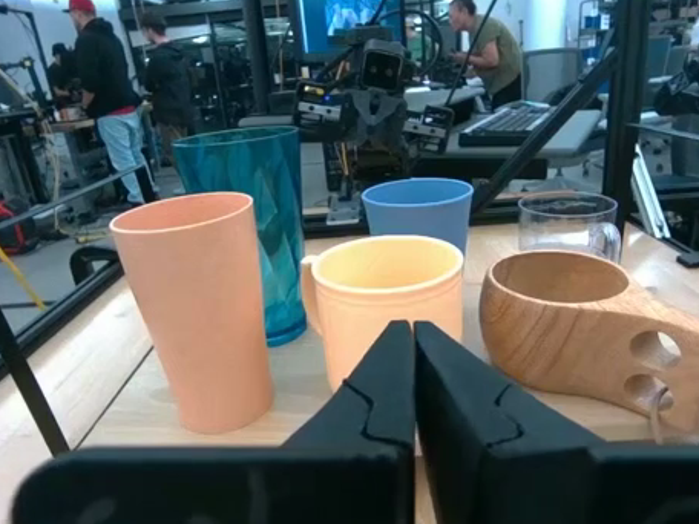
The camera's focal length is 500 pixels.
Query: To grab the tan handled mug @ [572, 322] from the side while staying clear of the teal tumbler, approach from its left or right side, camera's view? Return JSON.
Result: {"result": "right"}
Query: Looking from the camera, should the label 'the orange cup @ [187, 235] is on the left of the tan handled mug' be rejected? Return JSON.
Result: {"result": "no"}
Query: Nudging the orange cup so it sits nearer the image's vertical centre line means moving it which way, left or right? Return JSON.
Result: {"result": "right"}
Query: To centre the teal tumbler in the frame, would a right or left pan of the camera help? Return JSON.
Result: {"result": "left"}
